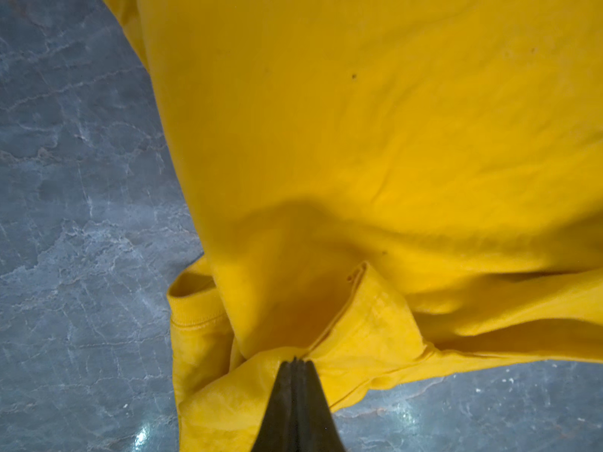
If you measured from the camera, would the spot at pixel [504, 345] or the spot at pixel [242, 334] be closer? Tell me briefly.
The spot at pixel [242, 334].
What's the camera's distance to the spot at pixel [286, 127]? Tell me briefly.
Roughly 0.146 m.
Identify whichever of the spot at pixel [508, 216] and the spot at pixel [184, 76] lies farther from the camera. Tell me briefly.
The spot at pixel [508, 216] is farther.
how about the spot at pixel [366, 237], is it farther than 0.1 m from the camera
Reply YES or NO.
YES.
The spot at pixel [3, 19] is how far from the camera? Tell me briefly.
I'd say 0.136 m.
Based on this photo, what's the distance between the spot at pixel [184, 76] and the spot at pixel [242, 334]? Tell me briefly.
About 0.141 m apart.
